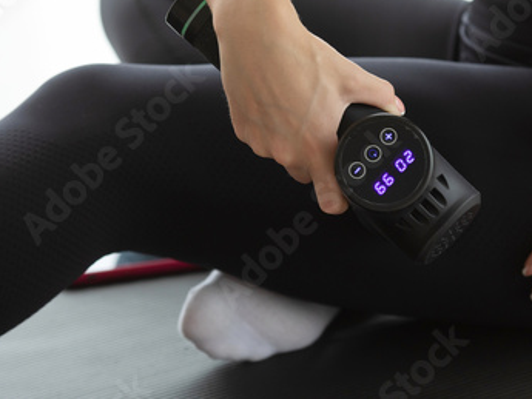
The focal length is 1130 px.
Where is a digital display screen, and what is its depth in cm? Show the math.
Position in the image: (384, 162)
Edges: (343, 184), (427, 142)
Size in the image = sqrt((427 - 343)**2 + (184 - 142)**2) = 94 px
Physical size ~ 5.2 cm
Distance = focal length * physical size / size in the image = 1130 * 5.2 / 94 = 62.5 cm
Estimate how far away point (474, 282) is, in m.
0.722
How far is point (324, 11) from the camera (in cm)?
89.7
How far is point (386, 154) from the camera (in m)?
0.626
